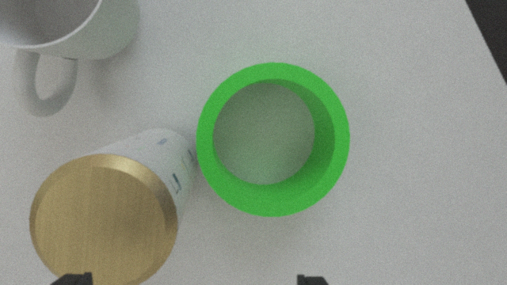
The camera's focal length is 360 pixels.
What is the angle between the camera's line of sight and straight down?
9°

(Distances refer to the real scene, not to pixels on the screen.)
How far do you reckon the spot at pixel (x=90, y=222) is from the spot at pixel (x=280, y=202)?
122 mm

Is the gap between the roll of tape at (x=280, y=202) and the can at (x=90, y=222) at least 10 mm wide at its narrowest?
no

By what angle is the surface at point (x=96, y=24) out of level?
89°

